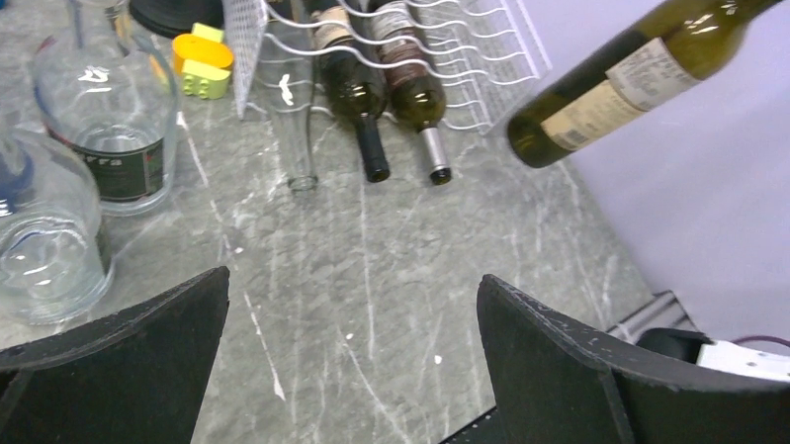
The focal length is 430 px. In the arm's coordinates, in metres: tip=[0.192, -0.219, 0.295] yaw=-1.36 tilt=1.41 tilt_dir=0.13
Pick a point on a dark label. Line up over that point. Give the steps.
Dark label: pixel (128, 172)
Going straight down, the gripper lands at: (224, 389)
Error right in the image ≈ -0.111 m
Error up in the image ≈ 0.142 m
Image right, in the arm's axes = (cos(yaw), sin(yaw)) = (cos(-1.36), sin(-1.36)) = (0.209, -0.978)
Image up, in the arm's axes = (-sin(yaw), cos(yaw)) = (0.978, 0.209)
Move = error right * image right + error up * image up = -0.111 * (0.209, -0.978) + 0.142 * (0.978, 0.209) = (0.116, 0.138) m
Goal = tip + move = (0.192, -0.219) + (0.116, 0.138) = (0.308, -0.081) m
Length of the move = sqrt(0.116^2 + 0.138^2) = 0.180 m
Lined up already (within 0.02 m)? 0.180 >= 0.02, so no
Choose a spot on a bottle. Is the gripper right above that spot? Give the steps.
Bottle: pixel (677, 45)
Going straight down, the gripper lands at: (224, 389)
Error right in the image ≈ 0.251 m
Error up in the image ≈ 0.225 m
Image right, in the arm's axes = (cos(yaw), sin(yaw)) = (cos(-1.36), sin(-1.36)) = (0.209, -0.978)
Image up, in the arm's axes = (-sin(yaw), cos(yaw)) = (0.978, 0.209)
Move = error right * image right + error up * image up = 0.251 * (0.209, -0.978) + 0.225 * (0.978, 0.209) = (0.273, -0.198) m
Goal = tip + move = (0.192, -0.219) + (0.273, -0.198) = (0.465, -0.417) m
Length of the move = sqrt(0.273^2 + (-0.198)^2) = 0.337 m
Lined up (within 0.02 m)? 0.337 >= 0.02, so no
